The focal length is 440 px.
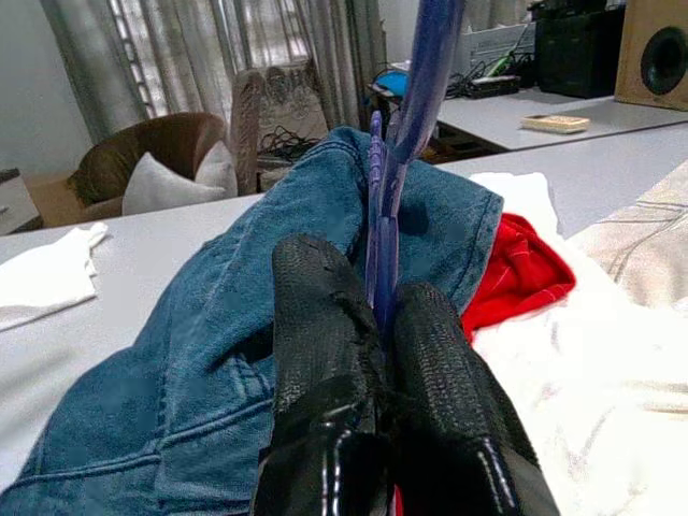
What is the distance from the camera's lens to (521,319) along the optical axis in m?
0.230

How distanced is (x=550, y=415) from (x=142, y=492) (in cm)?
16.1

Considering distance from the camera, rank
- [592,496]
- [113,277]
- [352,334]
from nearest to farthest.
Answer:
[352,334] → [592,496] → [113,277]

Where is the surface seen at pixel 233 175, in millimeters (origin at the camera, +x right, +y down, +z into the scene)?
(-332, -246, 1327)

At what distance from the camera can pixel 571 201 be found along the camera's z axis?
48.6 centimetres

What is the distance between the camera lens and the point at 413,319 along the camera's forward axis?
0.079m

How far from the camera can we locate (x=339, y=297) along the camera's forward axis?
7.1 cm

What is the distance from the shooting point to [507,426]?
6.0 centimetres

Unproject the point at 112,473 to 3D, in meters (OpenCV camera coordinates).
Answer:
(-0.097, 0.091, 0.186)

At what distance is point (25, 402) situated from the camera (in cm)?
31.5

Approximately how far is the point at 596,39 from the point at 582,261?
0.892 m

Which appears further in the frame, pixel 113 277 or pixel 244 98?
pixel 244 98

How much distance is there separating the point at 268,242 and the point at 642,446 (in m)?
0.178

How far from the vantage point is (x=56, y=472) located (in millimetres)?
198

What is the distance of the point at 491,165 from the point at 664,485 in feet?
1.920

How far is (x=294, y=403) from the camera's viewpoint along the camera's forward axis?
0.191 ft

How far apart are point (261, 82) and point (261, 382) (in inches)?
50.18

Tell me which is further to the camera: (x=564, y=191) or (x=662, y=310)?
(x=564, y=191)

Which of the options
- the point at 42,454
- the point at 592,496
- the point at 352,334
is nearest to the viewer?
the point at 352,334

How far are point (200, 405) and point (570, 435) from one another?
0.434 ft

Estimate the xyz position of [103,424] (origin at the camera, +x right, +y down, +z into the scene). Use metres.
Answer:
(-0.117, 0.081, 0.215)

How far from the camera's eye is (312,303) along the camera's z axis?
0.233ft
